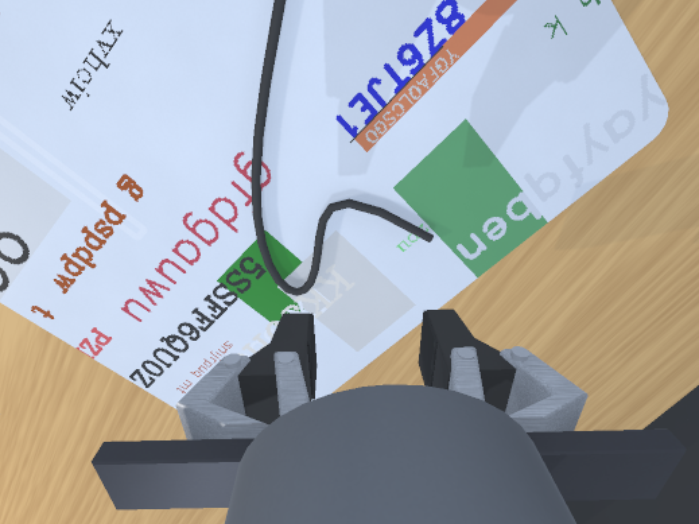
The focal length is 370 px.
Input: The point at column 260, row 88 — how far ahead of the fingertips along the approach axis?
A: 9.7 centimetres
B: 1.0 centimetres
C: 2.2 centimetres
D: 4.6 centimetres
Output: D
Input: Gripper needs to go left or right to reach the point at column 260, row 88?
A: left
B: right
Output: A
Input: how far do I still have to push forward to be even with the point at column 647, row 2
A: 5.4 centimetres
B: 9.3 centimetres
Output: A
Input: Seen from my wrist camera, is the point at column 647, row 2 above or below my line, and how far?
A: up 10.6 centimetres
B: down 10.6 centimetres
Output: A
